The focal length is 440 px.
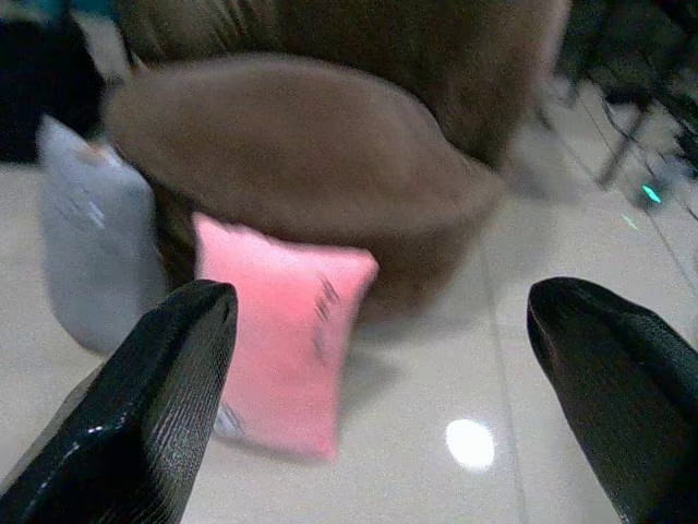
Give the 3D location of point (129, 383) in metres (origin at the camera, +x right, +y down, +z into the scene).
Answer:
(-0.030, 0.018, 0.061)

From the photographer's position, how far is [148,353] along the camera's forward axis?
0.067m

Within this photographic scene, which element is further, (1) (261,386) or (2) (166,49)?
(2) (166,49)

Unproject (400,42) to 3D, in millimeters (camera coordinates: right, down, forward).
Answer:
(117, -458, 937)

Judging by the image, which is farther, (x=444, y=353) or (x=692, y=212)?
(x=692, y=212)

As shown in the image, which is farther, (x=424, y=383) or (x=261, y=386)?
(x=424, y=383)

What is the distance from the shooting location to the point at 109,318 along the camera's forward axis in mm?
821

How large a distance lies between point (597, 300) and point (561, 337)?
12mm

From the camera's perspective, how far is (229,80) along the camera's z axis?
88.6 cm

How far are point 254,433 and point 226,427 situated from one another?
5.0cm

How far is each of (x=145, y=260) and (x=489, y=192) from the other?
65.1cm

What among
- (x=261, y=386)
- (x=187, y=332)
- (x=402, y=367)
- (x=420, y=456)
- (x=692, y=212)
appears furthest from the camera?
(x=692, y=212)

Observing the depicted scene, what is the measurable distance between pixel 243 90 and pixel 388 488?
0.780 meters

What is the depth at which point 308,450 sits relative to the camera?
2.490 ft

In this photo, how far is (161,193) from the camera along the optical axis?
74.7 cm

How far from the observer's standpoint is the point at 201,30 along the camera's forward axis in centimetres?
94.5

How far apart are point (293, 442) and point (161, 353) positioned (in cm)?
74.7

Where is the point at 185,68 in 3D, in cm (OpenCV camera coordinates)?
(-34.4, -40.6, 94.8)

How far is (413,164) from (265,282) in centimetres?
33.5

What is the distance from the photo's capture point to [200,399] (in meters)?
0.080

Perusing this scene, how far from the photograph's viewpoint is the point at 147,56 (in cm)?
94.1

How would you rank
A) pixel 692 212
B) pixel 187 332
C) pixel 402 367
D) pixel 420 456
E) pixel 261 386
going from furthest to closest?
pixel 692 212 → pixel 402 367 → pixel 420 456 → pixel 261 386 → pixel 187 332

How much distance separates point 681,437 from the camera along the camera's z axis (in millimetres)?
61
